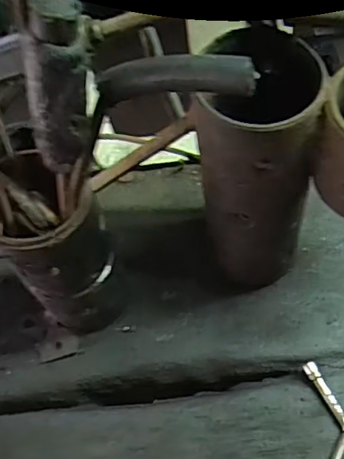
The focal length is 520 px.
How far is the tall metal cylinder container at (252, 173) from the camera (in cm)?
42.5
